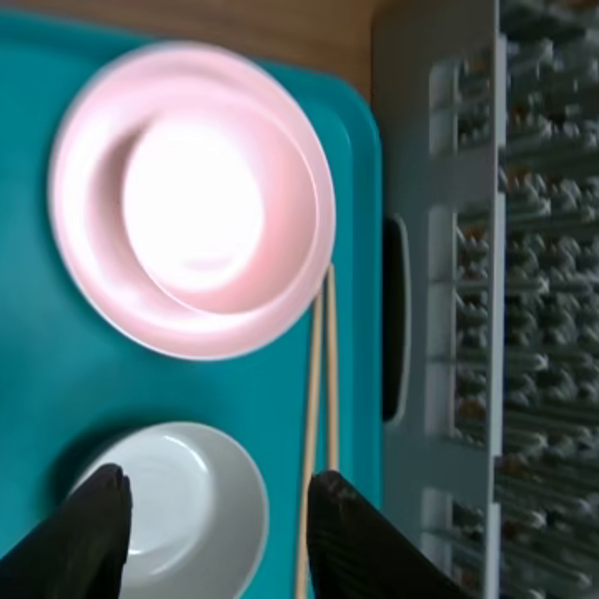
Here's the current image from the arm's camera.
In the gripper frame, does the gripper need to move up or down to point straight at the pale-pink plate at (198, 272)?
Down

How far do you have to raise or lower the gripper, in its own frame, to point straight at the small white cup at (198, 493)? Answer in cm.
Down 18.5 cm

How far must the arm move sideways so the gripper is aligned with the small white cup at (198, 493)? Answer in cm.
Left 1.4 cm

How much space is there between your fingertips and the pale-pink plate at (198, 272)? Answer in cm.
Around 24.6 cm

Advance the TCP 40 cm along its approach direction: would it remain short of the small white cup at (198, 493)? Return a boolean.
False

